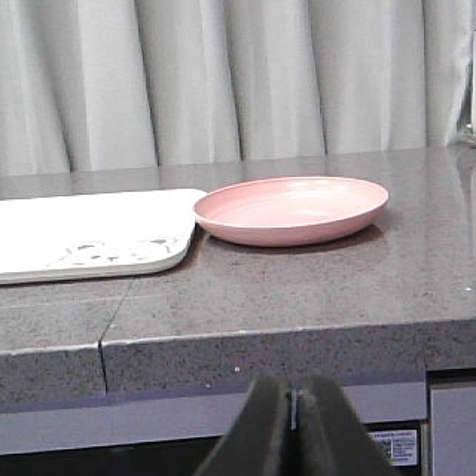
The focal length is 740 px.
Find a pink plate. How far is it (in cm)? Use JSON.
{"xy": [284, 210], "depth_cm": 77.8}
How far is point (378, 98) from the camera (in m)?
1.103
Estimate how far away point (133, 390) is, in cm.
51.3
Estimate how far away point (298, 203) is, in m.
0.798
